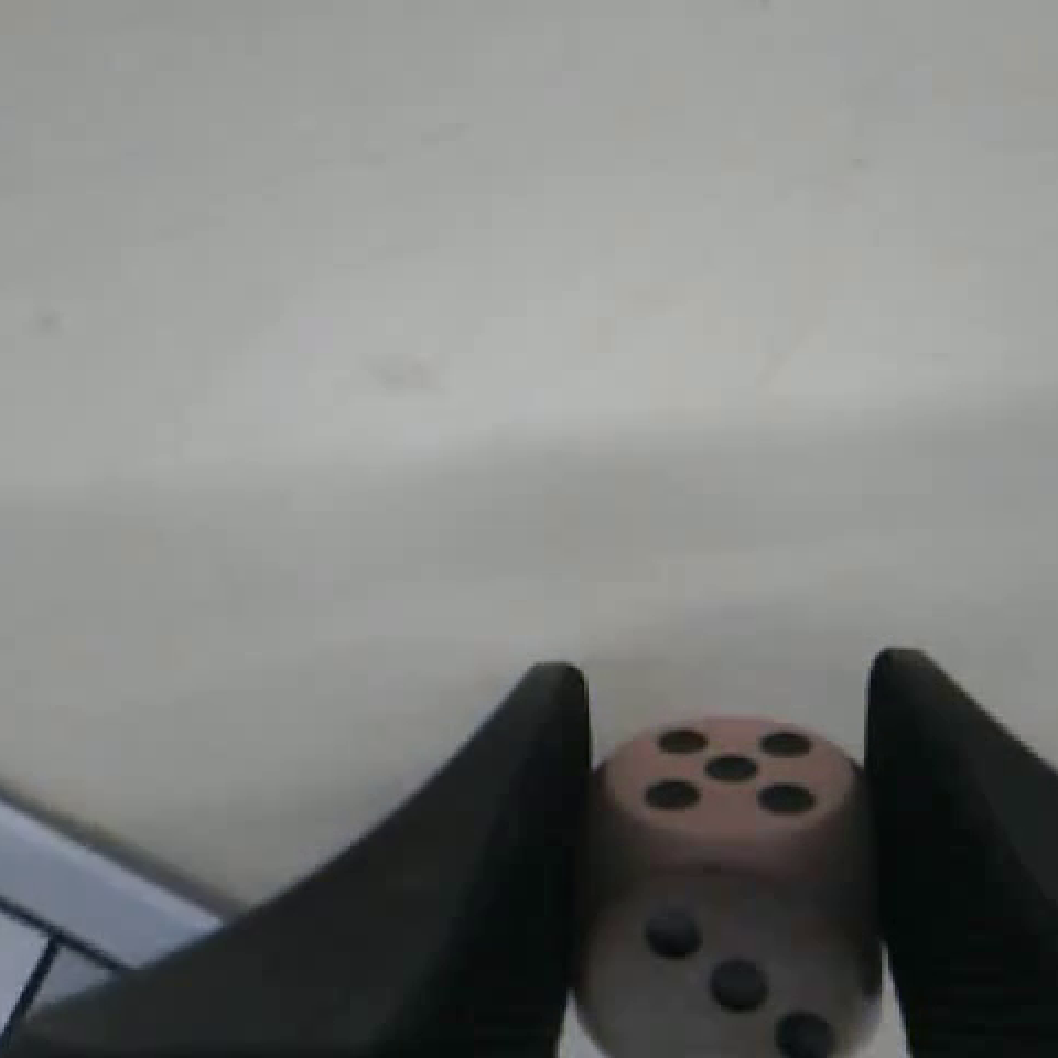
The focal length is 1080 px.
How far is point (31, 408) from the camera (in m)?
0.189
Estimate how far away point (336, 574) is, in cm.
19.4
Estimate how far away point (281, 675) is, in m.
0.193
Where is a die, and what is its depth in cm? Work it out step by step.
Pixel: (730, 884)
Endpoints: (583, 887), (873, 887)
Size in the image = 873 - 583 = 290 px
True size: about 2.8 cm
Distance = focal length * true size / size in the image = 1080 * 2.8 / 290 = 10.4 cm
